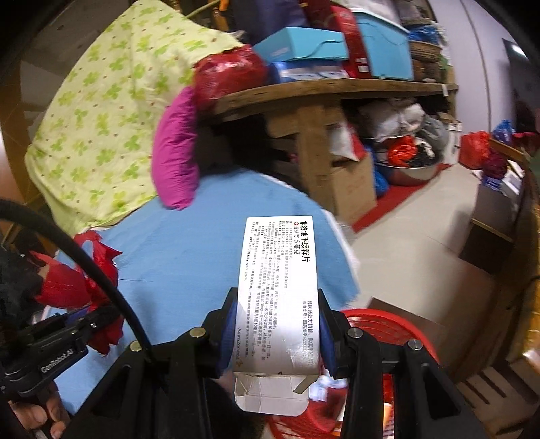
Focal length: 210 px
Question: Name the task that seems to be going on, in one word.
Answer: Grasping

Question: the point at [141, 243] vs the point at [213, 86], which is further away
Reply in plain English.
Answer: I think the point at [141, 243].

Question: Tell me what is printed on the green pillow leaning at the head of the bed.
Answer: The pillow leaning there is bright pink or magenta, not green, and no print is visible on it.

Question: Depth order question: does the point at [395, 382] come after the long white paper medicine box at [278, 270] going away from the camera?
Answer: no

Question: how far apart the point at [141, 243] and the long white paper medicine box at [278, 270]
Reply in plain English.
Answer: It comes to 51.2 centimetres.

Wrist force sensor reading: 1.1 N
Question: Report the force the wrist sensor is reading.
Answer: The wrist force sensor reads 1.1 N.

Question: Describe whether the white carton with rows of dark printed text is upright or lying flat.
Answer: Upright

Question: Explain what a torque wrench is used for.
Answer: A torque wrench is used to tighten a bolt or nut to a specific torque.

